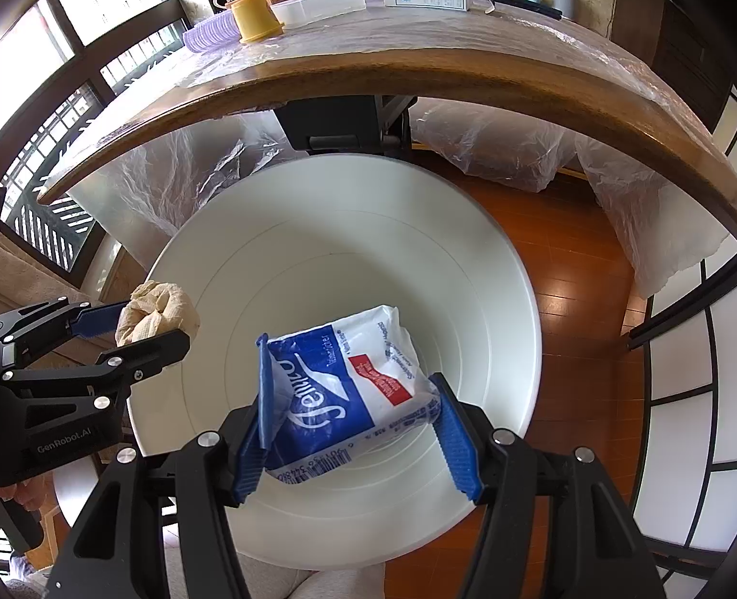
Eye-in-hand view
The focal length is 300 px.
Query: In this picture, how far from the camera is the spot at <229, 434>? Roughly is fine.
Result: About 7 cm.
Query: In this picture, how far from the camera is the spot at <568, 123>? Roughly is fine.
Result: About 8 cm.
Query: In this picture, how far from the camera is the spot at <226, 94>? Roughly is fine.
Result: About 11 cm.
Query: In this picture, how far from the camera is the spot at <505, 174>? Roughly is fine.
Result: About 57 cm.
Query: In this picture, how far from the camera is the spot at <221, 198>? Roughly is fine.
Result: About 21 cm.
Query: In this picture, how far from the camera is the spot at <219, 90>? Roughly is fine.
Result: About 11 cm.
